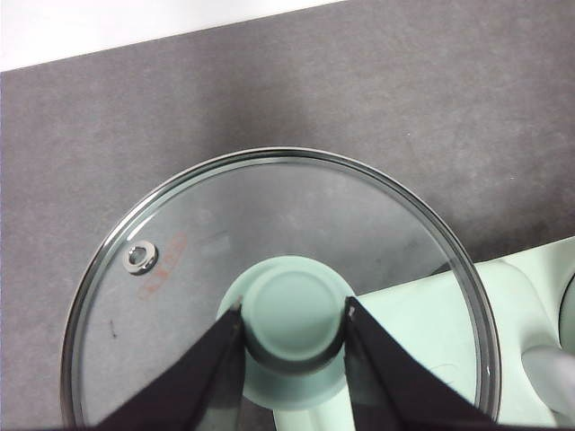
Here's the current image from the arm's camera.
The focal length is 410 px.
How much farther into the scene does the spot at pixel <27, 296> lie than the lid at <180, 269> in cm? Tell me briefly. Estimated 18.5 centimeters.
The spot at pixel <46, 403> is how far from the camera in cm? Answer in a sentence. The depth is 32.1 centimeters.
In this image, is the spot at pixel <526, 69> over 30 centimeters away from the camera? Yes
